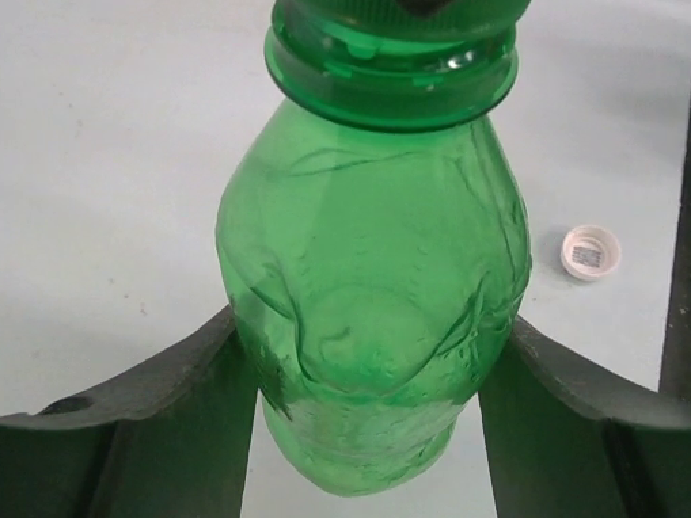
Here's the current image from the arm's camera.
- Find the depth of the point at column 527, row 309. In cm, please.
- 29 centimeters
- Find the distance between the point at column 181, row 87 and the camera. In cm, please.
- 38 centimeters
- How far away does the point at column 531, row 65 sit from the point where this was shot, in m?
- 0.35 meters
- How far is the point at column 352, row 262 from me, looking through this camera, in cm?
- 8 centimeters
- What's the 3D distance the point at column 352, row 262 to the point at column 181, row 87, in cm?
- 34 centimeters
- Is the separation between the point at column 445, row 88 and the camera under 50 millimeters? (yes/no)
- no
